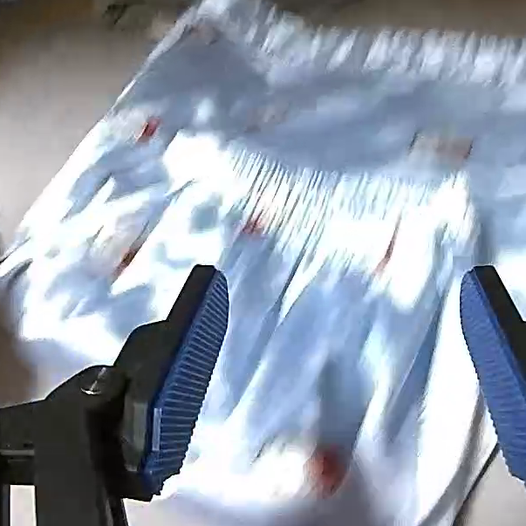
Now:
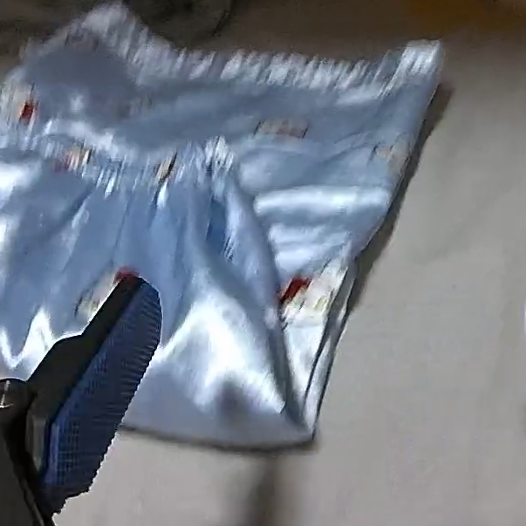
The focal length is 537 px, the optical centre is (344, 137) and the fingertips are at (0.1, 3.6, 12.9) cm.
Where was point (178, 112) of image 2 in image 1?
[319, 119]
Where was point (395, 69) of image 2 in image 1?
out of view
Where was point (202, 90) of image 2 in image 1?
[345, 87]
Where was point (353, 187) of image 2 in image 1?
out of view
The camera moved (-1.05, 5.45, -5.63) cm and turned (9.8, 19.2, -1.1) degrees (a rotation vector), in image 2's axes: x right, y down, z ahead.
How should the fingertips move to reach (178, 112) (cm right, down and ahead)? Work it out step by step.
Match in image 1: (319, 119)
Lens distortion: small
With the camera's turn undone = (319, 119) rotated by (-9.8, -19.2, 1.1) degrees = (126, 212)
Shift in y = 212 − 112 = 100 px
Pixels from centre = 212 − 137 = 75 px
Depth = (focal length × move down − pixels from centre × move ahead) / shift = (537 × 5.45 − 75 × (-5.63)) / 100 = (2926.65 − (-422.25)) / 100 = 3348.9 / 100 = 33.5 cm
Right of the camera ≈ -10.8 cm
Down from the camera ≈ -1.7 cm
From the fingertips = (right, down, depth) − fingertips = (-10.8, -1.7, 33.5) − (0.1, 3.6, 12.9) = (-10.9, -5.3, 20.6) cm
Would closing now pinch that exact spot? no
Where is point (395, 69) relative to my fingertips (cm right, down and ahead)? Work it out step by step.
Match in image 1: out of view, so can't triangulate
Depth ≈ 33.9 cm
Right of the camera = (x − centre x) × depth / focal length = (395 − 344) × 33.9 / 537 = 3.2 cm
Down from the camera = (y − centre y) × depth / focal length = (69 − 137) × 33.9 / 537 = -4.3 cm
From the fingertips = (right, down, depth) − fingertips = (3.2, -4.3, 33.9) − (0.1, 3.6, 12.9) = (3.1, -7.9, 21.0) cm
Would closing now pinch that exact spot? no
